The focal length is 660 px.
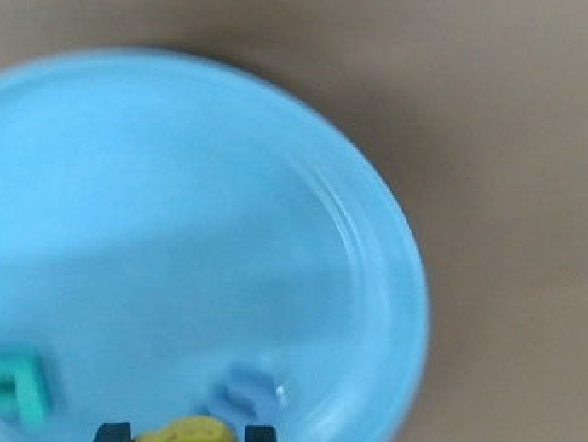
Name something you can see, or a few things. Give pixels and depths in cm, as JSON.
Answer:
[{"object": "blue plate", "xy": [135, 224], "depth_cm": 22.4}]

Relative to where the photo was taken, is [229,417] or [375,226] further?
[229,417]

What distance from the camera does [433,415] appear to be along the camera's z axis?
273 millimetres

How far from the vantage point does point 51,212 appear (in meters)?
0.220

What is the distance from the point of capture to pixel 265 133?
0.208 m

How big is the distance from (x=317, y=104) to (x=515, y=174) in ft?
0.240

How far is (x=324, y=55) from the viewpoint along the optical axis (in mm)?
211

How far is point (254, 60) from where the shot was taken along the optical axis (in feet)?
0.687

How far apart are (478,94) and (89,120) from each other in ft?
0.413

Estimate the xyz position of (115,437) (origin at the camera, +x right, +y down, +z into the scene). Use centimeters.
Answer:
(-4.1, 5.0, 14.9)

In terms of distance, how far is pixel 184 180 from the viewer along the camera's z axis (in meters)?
0.219

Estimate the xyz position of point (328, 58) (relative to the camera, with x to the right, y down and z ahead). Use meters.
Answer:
(0.010, -0.052, 0.211)

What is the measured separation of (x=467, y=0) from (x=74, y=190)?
140mm

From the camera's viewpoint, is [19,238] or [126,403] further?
[126,403]

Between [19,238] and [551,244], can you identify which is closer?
[19,238]

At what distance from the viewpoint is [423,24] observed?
210 millimetres

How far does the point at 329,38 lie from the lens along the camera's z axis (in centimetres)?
20.9

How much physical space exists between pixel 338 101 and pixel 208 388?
11.9cm
